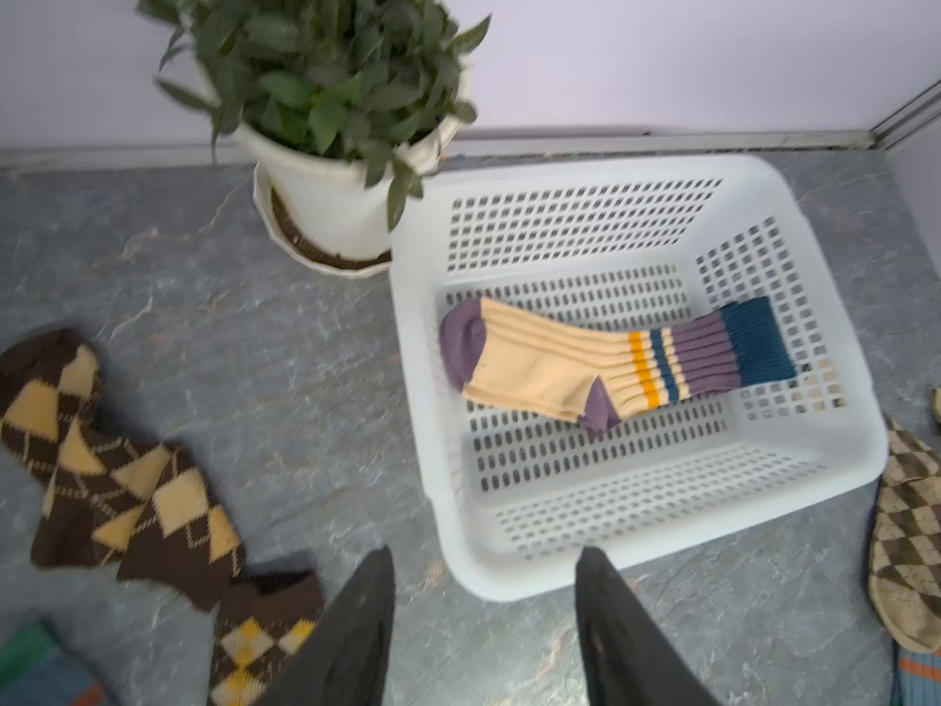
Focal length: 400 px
1. Forward gap along the gripper's pointing direction between gripper tips and the dark-brown argyle sock at pixel (128, 506)?
A) 22.2 cm B) 14.2 cm
B
2. Forward gap along the gripper's pointing direction between gripper tips and the white basket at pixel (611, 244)?
A) 14.5 cm B) 33.7 cm C) 22.1 cm D) 9.5 cm
B
3. Should the hand be moved left or right to match up with the dark-brown argyle sock at pixel (128, 506)?
A) right B) left
B
4. Lateral offset direction of the white basket relative to the TCP: left or right?
A) right B) left
A
